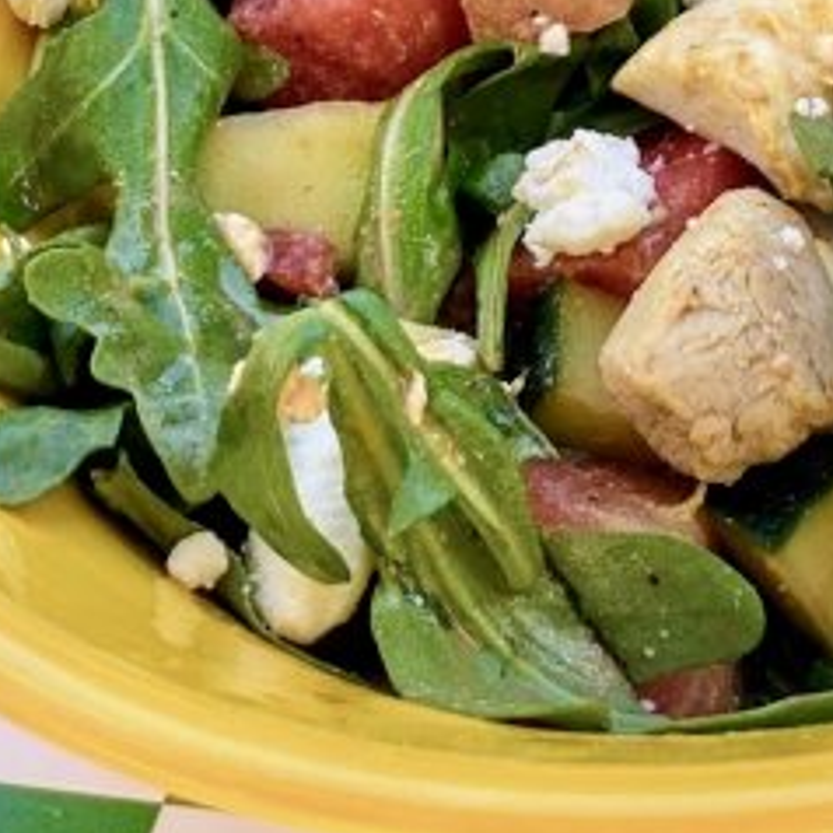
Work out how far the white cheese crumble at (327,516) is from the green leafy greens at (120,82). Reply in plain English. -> ~51 mm
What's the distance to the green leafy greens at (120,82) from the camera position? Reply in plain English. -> 420 mm.
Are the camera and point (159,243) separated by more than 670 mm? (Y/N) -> N
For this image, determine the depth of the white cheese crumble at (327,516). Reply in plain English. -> 390 mm, roughly.
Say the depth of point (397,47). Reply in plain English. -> Roughly 435 mm.
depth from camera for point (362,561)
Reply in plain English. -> The camera is 390 mm from point (362,561).
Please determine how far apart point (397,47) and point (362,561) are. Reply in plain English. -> I'd say 61 mm.
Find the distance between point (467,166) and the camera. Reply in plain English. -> Point (467,166) sits about 424 mm away.
